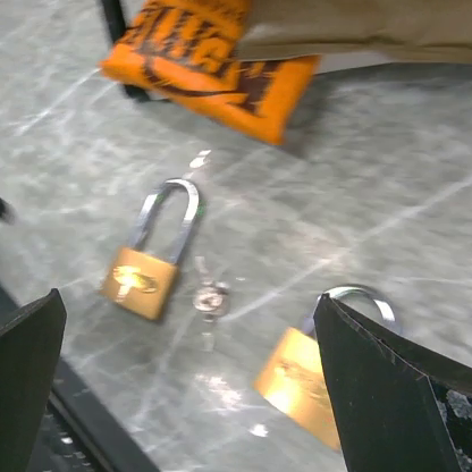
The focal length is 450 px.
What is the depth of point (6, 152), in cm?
46.1
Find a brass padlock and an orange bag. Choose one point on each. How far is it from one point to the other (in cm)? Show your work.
Brass padlock: at (138, 281), depth: about 35.2 cm
Orange bag: at (176, 49), depth: about 33.0 cm
Difference in the image plane: about 17.7 cm
Depth difference = 35.2 - 33.0 = 2.2 cm
Straight-line distance = sqrt(difference in the image plane^2 + depth difference^2) = sqrt(17.7^2 + 2.2^2) = 17.8 cm
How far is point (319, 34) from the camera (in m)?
0.300
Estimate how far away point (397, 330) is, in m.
0.291
